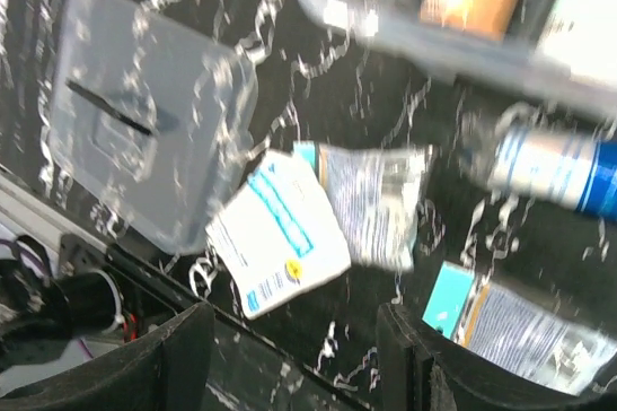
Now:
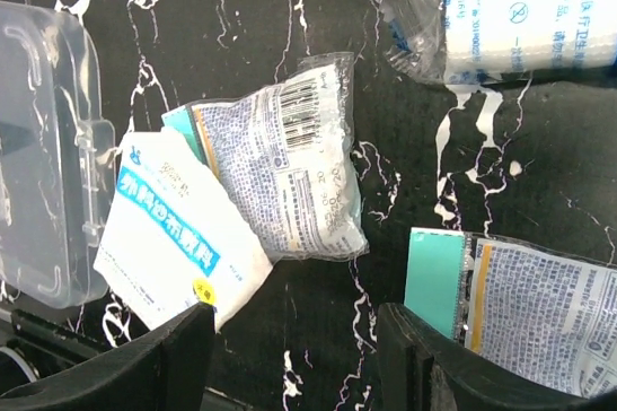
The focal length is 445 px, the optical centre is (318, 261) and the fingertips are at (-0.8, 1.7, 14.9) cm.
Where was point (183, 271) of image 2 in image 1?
[281, 250]
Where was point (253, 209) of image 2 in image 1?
[344, 224]
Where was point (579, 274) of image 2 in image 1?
[535, 315]
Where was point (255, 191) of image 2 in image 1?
[349, 213]
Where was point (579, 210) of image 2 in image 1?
[544, 278]
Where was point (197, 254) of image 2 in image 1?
[297, 242]
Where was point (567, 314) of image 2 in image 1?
[523, 336]
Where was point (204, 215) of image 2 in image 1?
[312, 218]
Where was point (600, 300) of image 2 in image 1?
[543, 332]
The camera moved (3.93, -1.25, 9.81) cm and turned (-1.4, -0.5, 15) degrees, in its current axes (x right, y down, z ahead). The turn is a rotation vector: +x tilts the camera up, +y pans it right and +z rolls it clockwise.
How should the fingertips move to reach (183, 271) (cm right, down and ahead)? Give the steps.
Same point in image 1: (281, 250)
Lens distortion: small
Corrected for the turn = (281, 250) rotated by (1.4, 0.5, -15) degrees = (282, 249)
Disparity in x = 282 - 183 = 99 px
Pixels from centre = 282 - 318 = -36 px
Depth = (focal length * move right - pixels from centre * move ahead) / disparity = (445 * 3.93 - (-36) * 9.81) / 99 = (1748.85 - (-353.16)) / 99 = 2102.01 / 99 = 21.2 cm
Right of the camera = (x - centre x) * depth / focal length = (183 - 318) * 21.2 / 445 = -6.4 cm
Down from the camera = (y - centre y) * depth / focal length = (271 - 261) * 21.2 / 445 = 0.5 cm
Offset = (right, down, depth) - fingertips = (-6.4, 0.5, 21.2) - (-0.8, 1.7, 14.9) = (-5.6, -1.2, 6.3) cm
If I closed now, would that point be between the fingertips? no
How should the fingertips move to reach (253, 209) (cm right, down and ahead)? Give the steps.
Same point in image 1: (344, 224)
Lens distortion: small
Corrected for the turn = (344, 224) rotated by (1.4, 0.5, -15) degrees = (336, 207)
Disparity in x = 336 - 253 = 83 px
Pixels from centre = 336 - 318 = 18 px
Depth = (focal length * move right - pixels from centre * move ahead) / disparity = (445 * 3.93 - 18 * 9.81) / 83 = (1748.85 - 176.58) / 83 = 1572.27 / 83 = 18.9 cm
Right of the camera = (x - centre x) * depth / focal length = (253 - 318) * 18.9 / 445 = -2.8 cm
Down from the camera = (y - centre y) * depth / focal length = (209 - 261) * 18.9 / 445 = -2.2 cm
Offset = (right, down, depth) - fingertips = (-2.8, -2.2, 18.9) - (-0.8, 1.7, 14.9) = (-2.0, -3.9, 4.0) cm
If I closed now, would that point be between the fingertips? no
